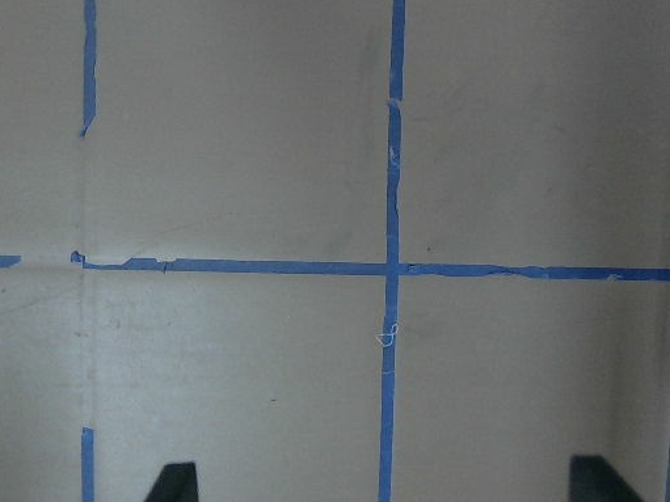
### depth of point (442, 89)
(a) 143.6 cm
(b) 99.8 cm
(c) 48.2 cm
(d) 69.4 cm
c

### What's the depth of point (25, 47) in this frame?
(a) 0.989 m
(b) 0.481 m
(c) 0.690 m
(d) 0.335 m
b

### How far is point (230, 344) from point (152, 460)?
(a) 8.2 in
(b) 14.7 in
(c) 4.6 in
c

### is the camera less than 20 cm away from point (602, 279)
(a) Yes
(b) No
b

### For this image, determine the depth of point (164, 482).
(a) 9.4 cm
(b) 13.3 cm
b

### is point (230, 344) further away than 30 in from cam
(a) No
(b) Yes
a

